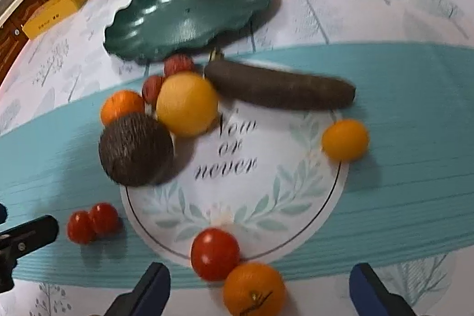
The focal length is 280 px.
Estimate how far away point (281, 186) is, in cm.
21.1
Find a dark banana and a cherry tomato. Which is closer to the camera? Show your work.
Dark banana: pixel (279, 90), depth ≈ 21.2 cm
Cherry tomato: pixel (215, 254), depth ≈ 17.3 cm
Compare the depths: 17.3 < 21.2
Closer to the camera: cherry tomato
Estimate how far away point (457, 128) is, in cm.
20.7
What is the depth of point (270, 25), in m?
0.286
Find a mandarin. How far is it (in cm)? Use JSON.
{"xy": [254, 292], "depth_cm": 15.3}
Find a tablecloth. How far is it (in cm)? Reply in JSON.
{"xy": [440, 106], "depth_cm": 21.8}
